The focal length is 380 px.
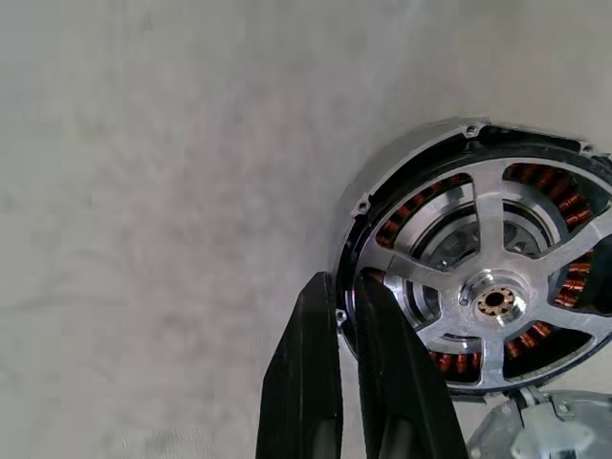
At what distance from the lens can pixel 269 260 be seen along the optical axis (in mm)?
144

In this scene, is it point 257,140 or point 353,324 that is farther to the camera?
point 257,140

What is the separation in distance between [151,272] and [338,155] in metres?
0.087

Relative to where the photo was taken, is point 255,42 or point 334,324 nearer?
point 334,324

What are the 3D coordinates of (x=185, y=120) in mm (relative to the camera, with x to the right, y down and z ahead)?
(-43, -41, 140)

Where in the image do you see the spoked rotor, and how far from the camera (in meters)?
(484, 215), 0.089 meters

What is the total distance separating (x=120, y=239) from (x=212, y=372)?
0.065 meters

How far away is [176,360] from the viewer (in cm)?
15.1

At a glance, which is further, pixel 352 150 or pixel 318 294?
pixel 352 150

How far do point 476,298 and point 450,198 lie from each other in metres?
0.026

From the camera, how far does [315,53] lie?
0.528 feet

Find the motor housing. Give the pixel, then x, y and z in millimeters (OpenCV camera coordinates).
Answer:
[356, 229], at (13, 0, 93)

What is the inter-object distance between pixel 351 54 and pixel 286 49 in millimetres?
30

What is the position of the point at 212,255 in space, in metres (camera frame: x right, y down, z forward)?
(-0.033, 0.010, 0.139)

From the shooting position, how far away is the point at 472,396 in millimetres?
105

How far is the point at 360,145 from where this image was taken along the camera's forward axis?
0.529 feet

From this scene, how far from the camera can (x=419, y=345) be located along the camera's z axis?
0.072 m

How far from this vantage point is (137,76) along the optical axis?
0.137 m

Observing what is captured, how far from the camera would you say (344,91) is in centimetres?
16.3
